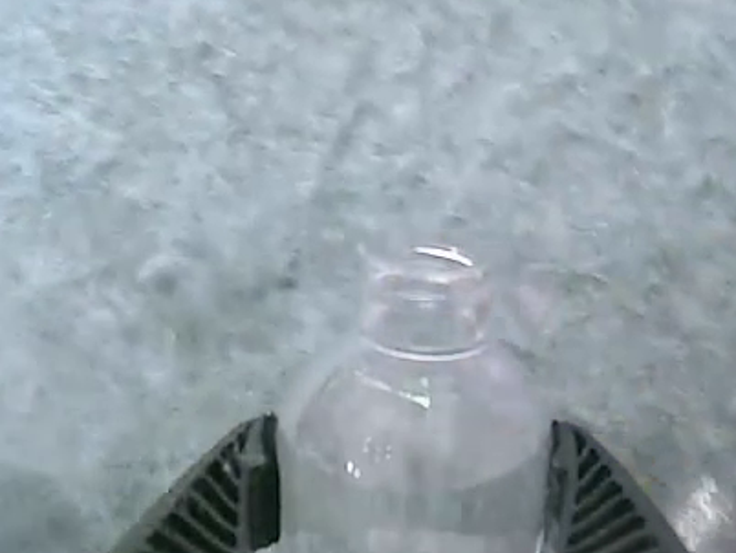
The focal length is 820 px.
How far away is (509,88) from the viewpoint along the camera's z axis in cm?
28.2

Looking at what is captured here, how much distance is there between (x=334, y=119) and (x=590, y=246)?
9.2cm

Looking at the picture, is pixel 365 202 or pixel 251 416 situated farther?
pixel 365 202

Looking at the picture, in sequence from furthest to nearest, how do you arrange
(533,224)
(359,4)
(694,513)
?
1. (359,4)
2. (533,224)
3. (694,513)

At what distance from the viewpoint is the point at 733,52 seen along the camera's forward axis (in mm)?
295

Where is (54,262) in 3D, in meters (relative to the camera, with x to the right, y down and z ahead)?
(-0.090, -0.004, 0.250)

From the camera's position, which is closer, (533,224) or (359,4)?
(533,224)

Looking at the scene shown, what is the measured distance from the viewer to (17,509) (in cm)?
22.1

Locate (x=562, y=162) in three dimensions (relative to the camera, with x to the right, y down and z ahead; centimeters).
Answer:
(6.5, -3.8, 27.1)

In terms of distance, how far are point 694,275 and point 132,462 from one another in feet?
0.581

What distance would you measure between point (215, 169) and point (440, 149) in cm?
7.1

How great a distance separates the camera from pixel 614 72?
0.943 ft

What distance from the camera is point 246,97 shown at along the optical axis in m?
0.276

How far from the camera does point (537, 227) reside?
0.260 m

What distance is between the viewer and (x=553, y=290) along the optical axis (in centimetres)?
25.1

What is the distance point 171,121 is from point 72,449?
0.347 feet

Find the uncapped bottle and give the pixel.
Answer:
(420, 374)

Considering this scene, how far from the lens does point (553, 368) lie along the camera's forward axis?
241 millimetres
